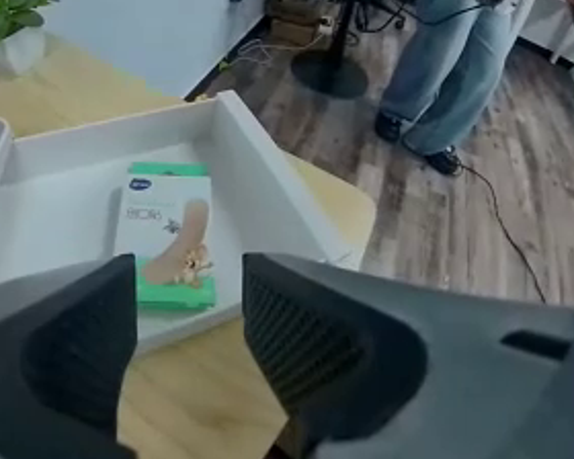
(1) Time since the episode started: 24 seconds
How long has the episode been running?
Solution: 24 seconds
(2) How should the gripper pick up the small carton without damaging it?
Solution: Grip it gently by its opposite edges, since a thin carton like that could be crushed by a hard squeeze.
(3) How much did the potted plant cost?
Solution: I can't tell its price from the photo.
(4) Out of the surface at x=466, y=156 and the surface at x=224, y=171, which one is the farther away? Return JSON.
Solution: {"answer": "surface at x=466, y=156"}
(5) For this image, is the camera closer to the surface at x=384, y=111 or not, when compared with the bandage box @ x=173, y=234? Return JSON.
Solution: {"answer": false}
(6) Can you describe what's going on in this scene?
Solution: A gripper is held over a light wooden table, where a white open container holds a green and white box with a bandage and a cartoon animal on it. A leafy plant in a white pot sits near the corner of the view. Beyond the table, a person in blue jeans and dark shoes stands on a wood-look floor with some cables on it.
